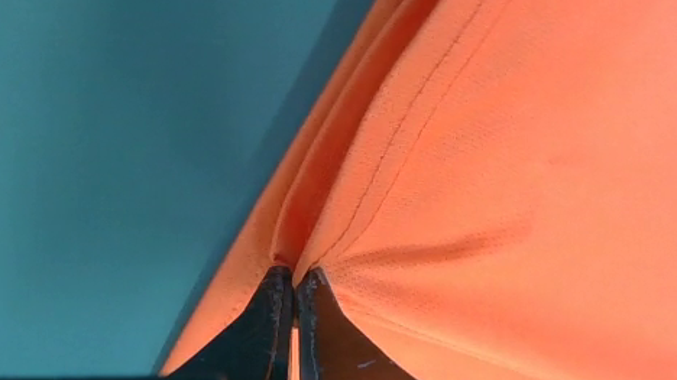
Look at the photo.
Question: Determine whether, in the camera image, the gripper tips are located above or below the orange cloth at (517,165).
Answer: Below

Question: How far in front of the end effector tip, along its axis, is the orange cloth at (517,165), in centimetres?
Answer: About 2.2 centimetres

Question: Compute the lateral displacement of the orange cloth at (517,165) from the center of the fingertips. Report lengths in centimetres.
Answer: Right: 5.7 centimetres

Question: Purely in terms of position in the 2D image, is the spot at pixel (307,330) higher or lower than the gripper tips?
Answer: Lower

